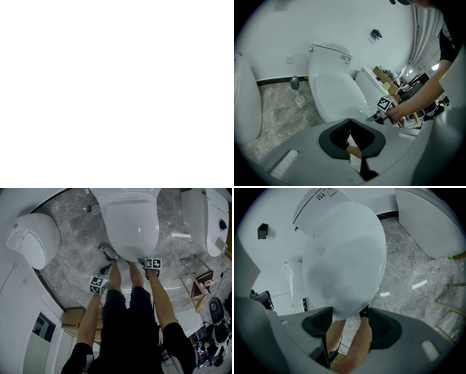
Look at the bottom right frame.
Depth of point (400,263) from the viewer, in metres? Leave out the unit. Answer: 0.369
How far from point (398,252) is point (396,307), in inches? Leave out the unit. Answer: 19.7
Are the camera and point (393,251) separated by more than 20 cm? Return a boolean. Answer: true
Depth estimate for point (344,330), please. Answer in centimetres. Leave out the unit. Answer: 58.5
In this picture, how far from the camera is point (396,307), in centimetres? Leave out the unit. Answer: 36.2
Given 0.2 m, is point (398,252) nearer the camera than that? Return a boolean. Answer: false
